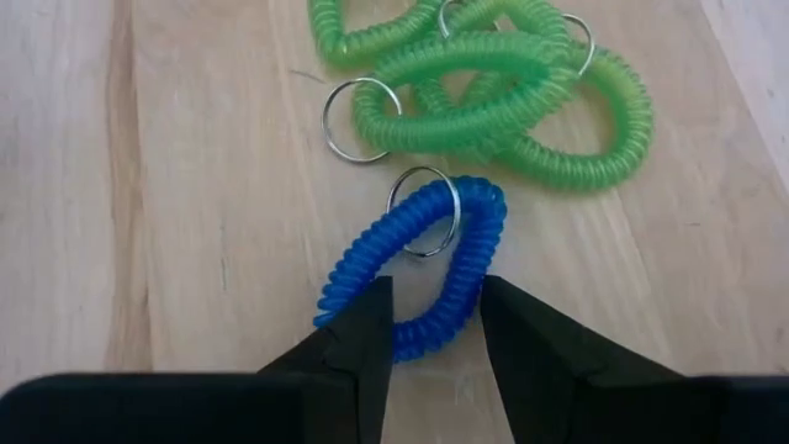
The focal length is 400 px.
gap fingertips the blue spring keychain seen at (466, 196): 2.7 cm.
